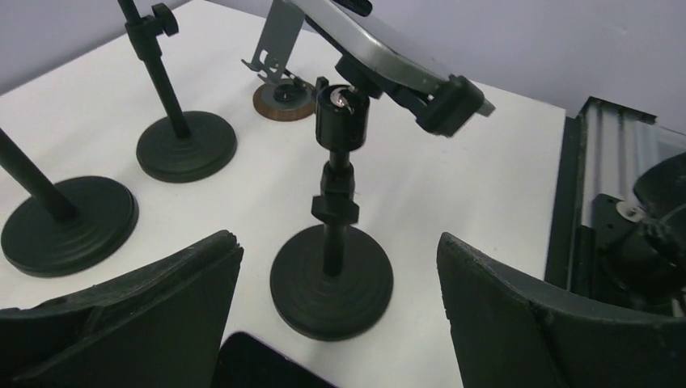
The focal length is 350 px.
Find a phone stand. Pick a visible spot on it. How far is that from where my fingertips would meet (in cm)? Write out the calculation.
Where the fingertips would meet: at (336, 237), depth: about 14.9 cm
Phone stand: at (69, 225), depth: about 33.0 cm
Ahead = object depth - fingertip depth = 33.0 - 14.9 = 18.1 cm
Right of the fingertips: about -26.0 cm
Down from the fingertips: about 1.0 cm
Distance = sqrt(ahead^2 + right^2 + down^2) = sqrt(18.1^2 + (-26.0)^2 + 1.0^2) = 31.7 cm
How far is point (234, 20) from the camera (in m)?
0.64
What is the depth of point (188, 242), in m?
0.34
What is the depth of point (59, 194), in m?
0.32
